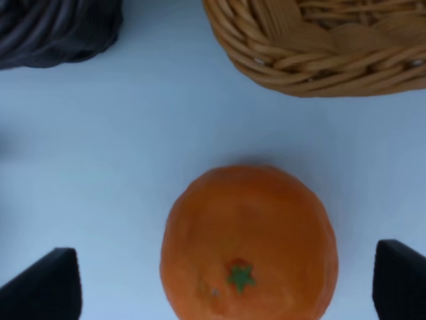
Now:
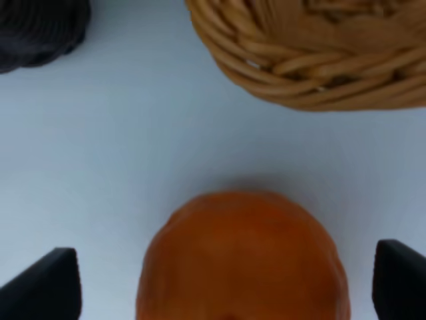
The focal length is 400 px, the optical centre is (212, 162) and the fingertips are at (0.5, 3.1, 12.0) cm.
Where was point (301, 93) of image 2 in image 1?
[295, 83]
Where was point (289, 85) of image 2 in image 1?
[286, 76]
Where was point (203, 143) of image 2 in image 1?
[216, 127]
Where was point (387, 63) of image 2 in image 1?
[363, 60]
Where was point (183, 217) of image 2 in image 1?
[199, 185]
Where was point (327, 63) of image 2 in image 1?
[315, 60]
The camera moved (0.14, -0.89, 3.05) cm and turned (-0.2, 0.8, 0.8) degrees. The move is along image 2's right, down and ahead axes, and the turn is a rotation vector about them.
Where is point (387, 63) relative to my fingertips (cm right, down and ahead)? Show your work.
In image 1: (363, 60)
Lens distortion: small
Corrected for the turn = (363, 60) rotated by (0.2, -0.8, -0.8) degrees = (355, 57)
Shift in x = 355 − 387 = -32 px
Pixels from centre = 355 − 212 = 143 px
Depth = (focal length × move right − pixels from centre × move ahead) ÷ shift = (400 × 0.14 − 143 × 3.05) ÷ (-32) = (56 − 436.15) ÷ (-32) = -380.15 ÷ (-32) = 11.9 cm
Right of the camera = (x − centre x) × depth ÷ focal length = (387 − 212) × 11.9 ÷ 400 = 5.2 cm
Down from the camera = (y − centre y) × depth ÷ focal length = (63 − 162) × 11.9 ÷ 400 = -2.9 cm
Offset = (right, down, depth) − fingertips = (5.2, -2.9, 11.9) − (0.5, 3.1, 12.0) = (4.7, -6.0, -0.1) cm
Is that point where the fingertips would close? no
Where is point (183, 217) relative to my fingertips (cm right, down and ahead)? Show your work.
In image 1: (199, 185)
Lens distortion: small
Corrected for the turn = (199, 185) rotated by (0.2, -0.8, -0.8) degrees = (194, 184)
Shift in y = 184 − 217 = -33 px
Pixels from centre = 184 − 162 = 22 px
Depth = (focal length × move down − pixels from centre × move ahead) ÷ shift = (400 × (-0.89) − 22 × 3.05) ÷ (-33) = (-356 − 67.1) ÷ (-33) = -423.1 ÷ (-33) = 12.8 cm
Right of the camera = (x − centre x) × depth ÷ focal length = (183 − 212) × 12.8 ÷ 400 = -0.9 cm
Down from the camera = (y − centre y) × depth ÷ focal length = (217 − 162) × 12.8 ÷ 400 = 1.8 cm
Offset = (right, down, depth) − fingertips = (-0.9, 1.8, 12.8) − (0.5, 3.1, 12.0) = (-1.4, -1.3, 0.8) cm
Is that point where the fingertips would close? maybe
